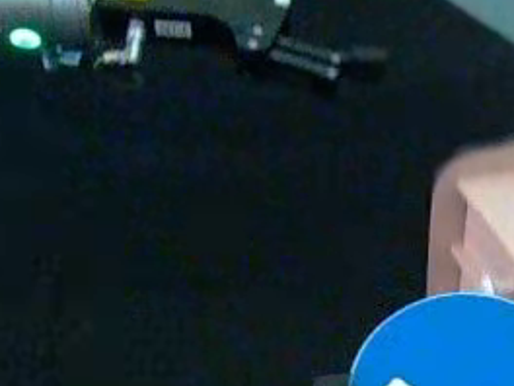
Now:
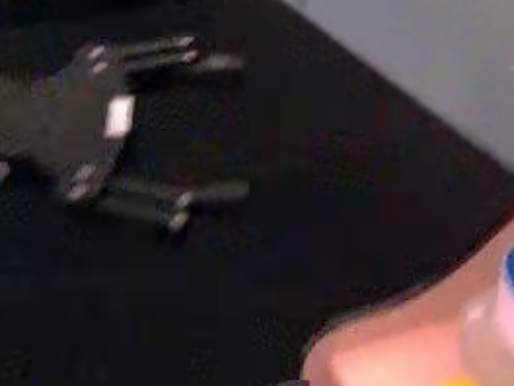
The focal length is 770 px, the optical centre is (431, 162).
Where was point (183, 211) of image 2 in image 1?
[336, 67]
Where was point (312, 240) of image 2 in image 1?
[416, 140]
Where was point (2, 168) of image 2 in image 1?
[189, 27]
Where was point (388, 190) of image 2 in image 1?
[482, 106]
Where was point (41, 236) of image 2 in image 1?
[183, 125]
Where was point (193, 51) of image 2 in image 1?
out of view
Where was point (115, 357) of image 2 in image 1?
[255, 215]
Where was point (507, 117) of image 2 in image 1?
out of view
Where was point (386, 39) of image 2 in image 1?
out of view
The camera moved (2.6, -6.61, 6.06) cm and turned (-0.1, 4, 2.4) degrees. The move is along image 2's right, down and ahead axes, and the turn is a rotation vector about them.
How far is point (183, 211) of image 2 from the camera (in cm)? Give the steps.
Same point in image 1: (336, 67)
Lens distortion: small
With the camera's turn undone = (336, 67) rotated by (0.1, -4, -2.4) degrees = (277, 70)
Shift in y = 70 - 211 = -141 px
Pixels from centre = 70 - 162 = -92 px
Depth = (focal length * move down - pixels from centre * move ahead) / shift = (770 * (-6.61) - (-92) * 6.06) / (-141) = (-5089.7 - (-557.52)) / (-141) = -4532.18 / (-141) = 32.1 cm
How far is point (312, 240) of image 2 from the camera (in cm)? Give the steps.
Same point in image 1: (416, 140)
Lens distortion: small
With the camera's turn undone = (416, 140) rotated by (0.1, -4, -2.4) degrees = (361, 140)
Shift in y = 140 - 240 = -100 px
Pixels from centre = 140 - 162 = -22 px
Depth = (focal length * move down - pixels from centre * move ahead) / shift = (770 * (-6.61) - (-22) * 6.06) / (-100) = (-5089.7 - (-133.32)) / (-100) = -4956.38 / (-100) = 49.6 cm
